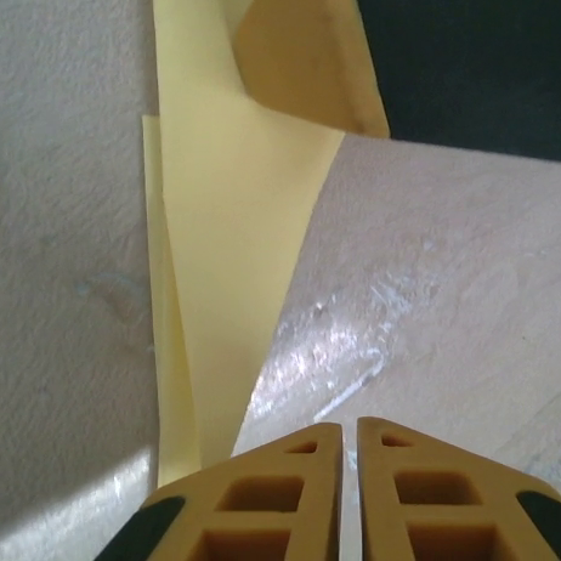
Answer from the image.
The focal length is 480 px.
the yellow paper sheet at (245,166) offset from fingertips: 2.2 centimeters left, 4.6 centimeters up, 3.4 centimeters forward.
